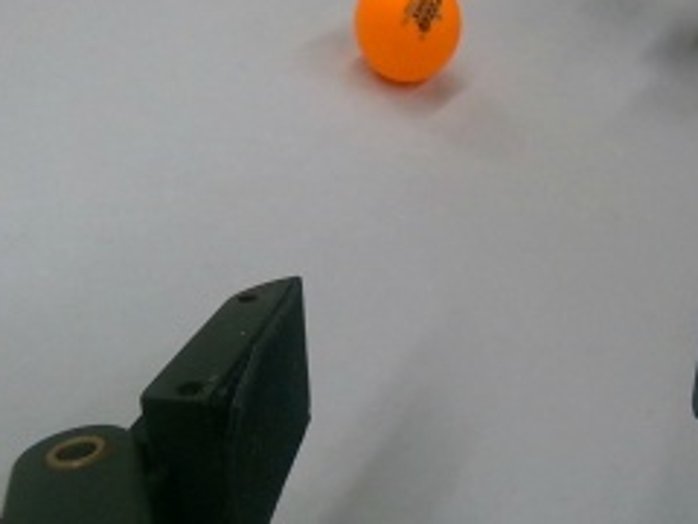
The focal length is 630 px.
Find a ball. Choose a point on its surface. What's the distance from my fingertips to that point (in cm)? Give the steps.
Where the fingertips would meet: pixel (495, 325), depth ≈ 11.2 cm
Ball: pixel (405, 18), depth ≈ 21.7 cm
Forward = object depth − fingertip depth = 21.7 − 11.2 = 10.5 cm
Right of the fingertips ≈ -2.2 cm
Down from the fingertips ≈ -10.4 cm
Straight-line distance = √(forward² + right² + down²) = √(10.5² + (-2.2)² + (-10.4)²) = 14.9 cm
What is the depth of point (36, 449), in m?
0.069
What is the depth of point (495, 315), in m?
0.187
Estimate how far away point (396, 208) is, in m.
0.205
